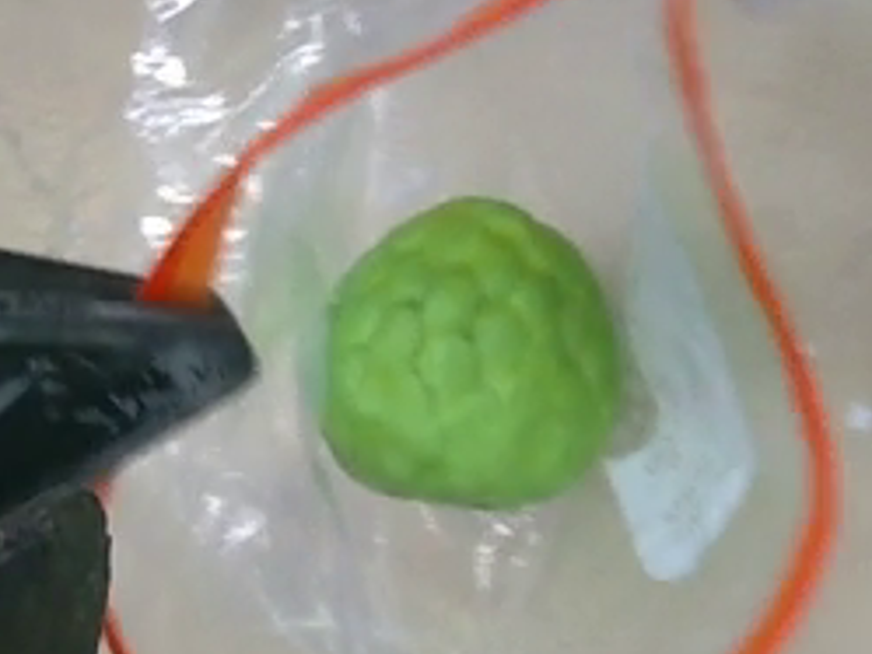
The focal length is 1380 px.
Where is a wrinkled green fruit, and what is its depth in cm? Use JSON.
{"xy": [474, 389], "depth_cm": 29.8}
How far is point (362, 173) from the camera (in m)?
0.42
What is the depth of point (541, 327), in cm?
30.3
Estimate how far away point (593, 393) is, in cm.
30.9
